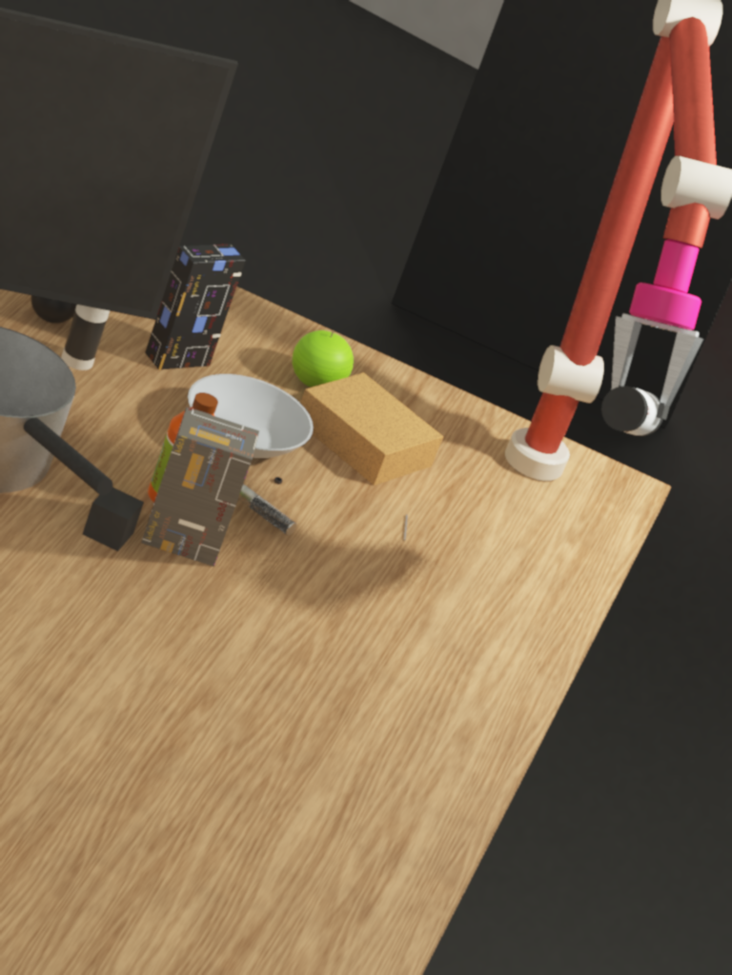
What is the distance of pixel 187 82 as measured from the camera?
138.72 inches

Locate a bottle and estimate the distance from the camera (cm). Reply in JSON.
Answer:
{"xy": [84, 337], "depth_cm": 376.2}

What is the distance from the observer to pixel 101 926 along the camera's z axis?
9.660 ft

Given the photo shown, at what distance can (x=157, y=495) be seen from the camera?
347.6 centimetres

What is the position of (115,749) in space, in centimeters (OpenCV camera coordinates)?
(-27.4, 28.8, 318.1)

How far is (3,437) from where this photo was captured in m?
3.45

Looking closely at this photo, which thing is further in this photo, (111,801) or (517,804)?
(517,804)

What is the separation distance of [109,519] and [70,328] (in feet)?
1.31

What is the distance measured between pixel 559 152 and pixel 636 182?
164.3 cm

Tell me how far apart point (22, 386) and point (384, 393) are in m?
0.52

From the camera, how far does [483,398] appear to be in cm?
545.9

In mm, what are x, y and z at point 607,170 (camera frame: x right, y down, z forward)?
(448, -587, 5375)

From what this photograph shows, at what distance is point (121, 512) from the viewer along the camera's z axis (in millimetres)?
3467

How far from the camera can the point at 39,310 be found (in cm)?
383.3

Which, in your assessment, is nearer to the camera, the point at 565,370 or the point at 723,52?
the point at 565,370

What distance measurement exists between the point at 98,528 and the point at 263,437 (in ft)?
1.24

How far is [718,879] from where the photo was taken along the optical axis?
4477mm

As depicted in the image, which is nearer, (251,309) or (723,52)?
(251,309)
